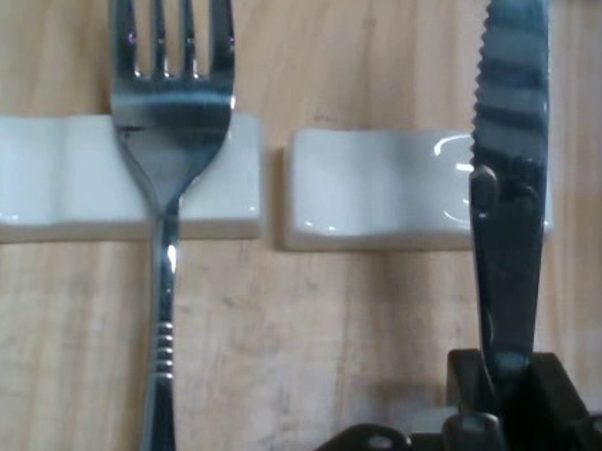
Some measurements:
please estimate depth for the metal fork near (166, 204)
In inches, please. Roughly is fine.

9 in

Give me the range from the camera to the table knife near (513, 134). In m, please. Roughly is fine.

0.17 m

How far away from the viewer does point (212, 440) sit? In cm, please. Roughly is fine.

23 cm

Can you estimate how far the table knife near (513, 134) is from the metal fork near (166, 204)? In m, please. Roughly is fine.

0.10 m

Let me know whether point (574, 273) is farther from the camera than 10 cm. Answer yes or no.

yes

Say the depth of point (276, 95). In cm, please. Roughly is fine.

27 cm

